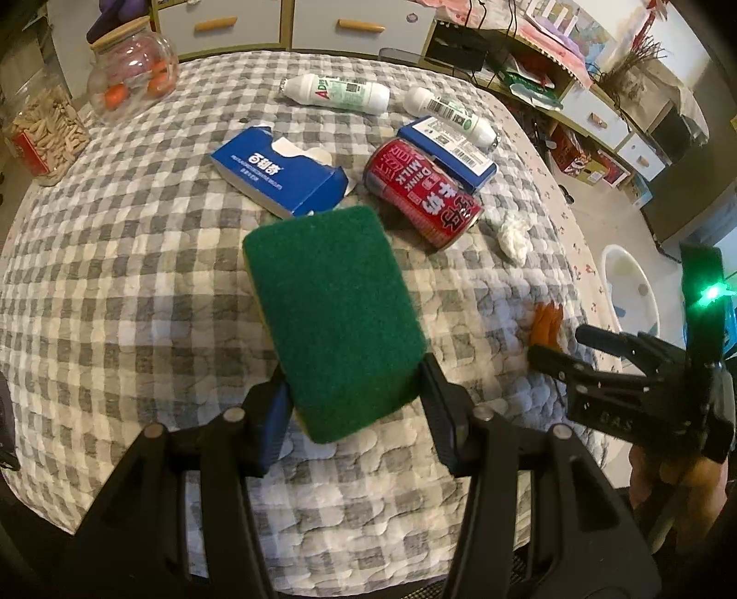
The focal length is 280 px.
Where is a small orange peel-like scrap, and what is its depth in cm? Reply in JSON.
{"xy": [548, 317], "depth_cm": 18.7}
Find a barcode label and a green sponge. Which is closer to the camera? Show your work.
Barcode label: at (443, 111), depth ~ 25.0 cm
Green sponge: at (328, 284), depth ~ 10.2 cm
Compare the depths: 10.2 < 25.0
Closer: green sponge
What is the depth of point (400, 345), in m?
0.105
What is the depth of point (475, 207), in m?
0.175
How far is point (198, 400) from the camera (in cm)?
13.9
